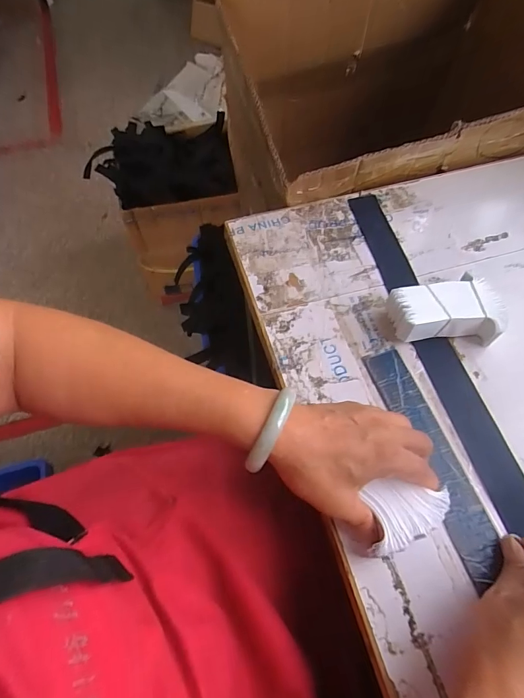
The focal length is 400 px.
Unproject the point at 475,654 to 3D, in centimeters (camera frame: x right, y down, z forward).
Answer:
(13.5, 19.3, 25.3)

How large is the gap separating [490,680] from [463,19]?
0.951 meters

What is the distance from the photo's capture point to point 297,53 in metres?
0.705

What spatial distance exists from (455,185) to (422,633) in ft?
1.732

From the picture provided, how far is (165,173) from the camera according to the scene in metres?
1.104

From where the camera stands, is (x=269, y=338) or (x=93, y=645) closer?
(x=93, y=645)

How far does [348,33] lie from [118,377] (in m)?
0.729

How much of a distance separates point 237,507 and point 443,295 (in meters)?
0.295

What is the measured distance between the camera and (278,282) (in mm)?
471

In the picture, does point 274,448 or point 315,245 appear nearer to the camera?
point 274,448

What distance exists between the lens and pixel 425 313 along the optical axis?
401 millimetres

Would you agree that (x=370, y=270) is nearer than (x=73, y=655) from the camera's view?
No

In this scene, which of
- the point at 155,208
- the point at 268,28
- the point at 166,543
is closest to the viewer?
the point at 166,543

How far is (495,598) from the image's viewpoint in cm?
27.9

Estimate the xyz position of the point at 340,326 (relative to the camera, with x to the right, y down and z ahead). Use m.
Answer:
(0.086, -0.025, 0.441)

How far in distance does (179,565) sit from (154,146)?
1.138 meters

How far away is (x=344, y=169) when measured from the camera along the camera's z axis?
49.7cm

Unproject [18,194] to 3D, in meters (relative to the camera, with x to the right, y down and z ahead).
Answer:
(-1.031, -0.655, 1.693)

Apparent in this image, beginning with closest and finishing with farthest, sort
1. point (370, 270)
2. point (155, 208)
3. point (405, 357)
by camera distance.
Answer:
point (405, 357), point (370, 270), point (155, 208)

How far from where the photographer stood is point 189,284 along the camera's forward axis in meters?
1.276

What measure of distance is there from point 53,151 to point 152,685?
2019mm

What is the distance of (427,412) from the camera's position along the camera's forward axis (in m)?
0.386

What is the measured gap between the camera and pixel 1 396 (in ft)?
0.980
